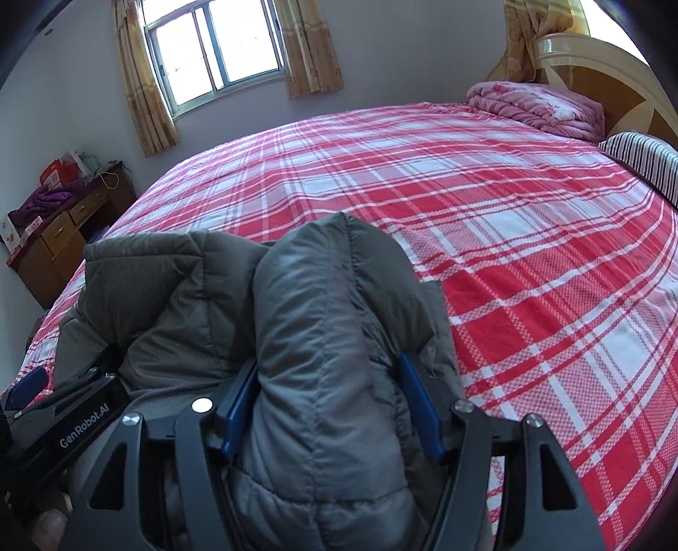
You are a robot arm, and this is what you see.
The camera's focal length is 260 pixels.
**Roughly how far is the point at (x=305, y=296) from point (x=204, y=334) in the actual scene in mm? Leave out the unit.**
51

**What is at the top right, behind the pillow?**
A curved wooden headboard

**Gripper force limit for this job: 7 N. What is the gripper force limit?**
The gripper force limit is 7 N.

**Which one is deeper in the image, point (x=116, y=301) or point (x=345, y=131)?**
point (x=345, y=131)

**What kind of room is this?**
A bedroom

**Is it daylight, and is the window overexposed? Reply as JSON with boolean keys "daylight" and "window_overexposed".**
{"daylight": true, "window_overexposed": true}

